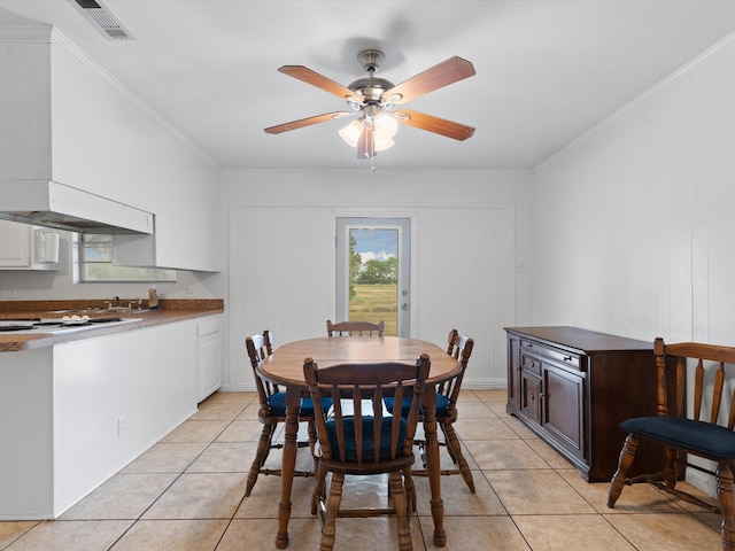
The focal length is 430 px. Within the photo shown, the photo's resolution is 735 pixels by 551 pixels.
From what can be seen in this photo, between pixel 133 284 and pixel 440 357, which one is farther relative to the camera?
pixel 133 284

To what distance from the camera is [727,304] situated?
2.37 m

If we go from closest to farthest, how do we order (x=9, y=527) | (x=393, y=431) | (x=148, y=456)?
(x=393, y=431) → (x=9, y=527) → (x=148, y=456)

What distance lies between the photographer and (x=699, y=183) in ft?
8.44

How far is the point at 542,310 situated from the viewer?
4.73 m

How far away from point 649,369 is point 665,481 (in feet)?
2.08

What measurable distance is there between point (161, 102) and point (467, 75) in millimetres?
2323

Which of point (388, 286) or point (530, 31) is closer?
point (530, 31)

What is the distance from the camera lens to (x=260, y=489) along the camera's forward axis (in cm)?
259

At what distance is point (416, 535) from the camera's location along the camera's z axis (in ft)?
6.93

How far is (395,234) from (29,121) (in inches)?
137

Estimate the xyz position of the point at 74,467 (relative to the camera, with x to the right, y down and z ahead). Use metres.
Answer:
(-1.62, 1.06, 2.39)

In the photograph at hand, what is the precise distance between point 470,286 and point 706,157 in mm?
2705

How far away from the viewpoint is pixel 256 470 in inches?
98.4

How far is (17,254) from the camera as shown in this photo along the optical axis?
4.10 meters

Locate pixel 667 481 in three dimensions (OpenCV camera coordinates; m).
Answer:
(1.70, 1.17, 2.45)

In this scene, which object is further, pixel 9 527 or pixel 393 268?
pixel 393 268

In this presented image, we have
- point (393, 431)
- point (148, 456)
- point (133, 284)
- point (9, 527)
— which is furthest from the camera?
point (133, 284)

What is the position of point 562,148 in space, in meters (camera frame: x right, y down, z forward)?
(1.90, -1.24, 4.23)

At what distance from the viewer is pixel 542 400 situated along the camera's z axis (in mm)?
3297

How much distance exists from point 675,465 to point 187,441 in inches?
130

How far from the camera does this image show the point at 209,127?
3.65m

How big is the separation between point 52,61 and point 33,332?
1.44m
